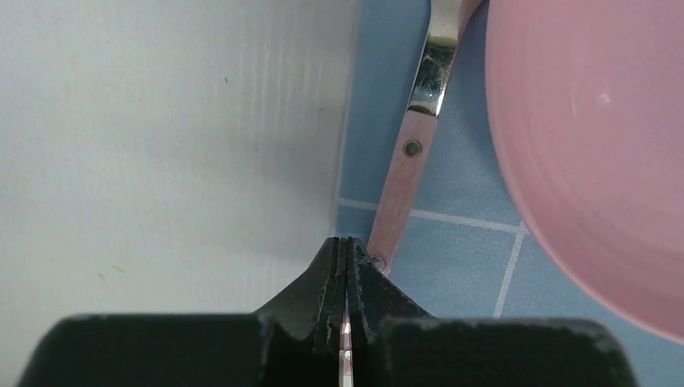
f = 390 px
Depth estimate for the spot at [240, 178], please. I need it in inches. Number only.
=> 6.1
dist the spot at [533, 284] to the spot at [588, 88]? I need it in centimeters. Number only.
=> 7.6
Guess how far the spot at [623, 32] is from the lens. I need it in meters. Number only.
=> 0.115
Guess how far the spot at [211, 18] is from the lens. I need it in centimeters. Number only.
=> 13.9
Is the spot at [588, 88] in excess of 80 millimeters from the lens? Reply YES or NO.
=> YES
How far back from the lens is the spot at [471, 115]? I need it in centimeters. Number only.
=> 13.4
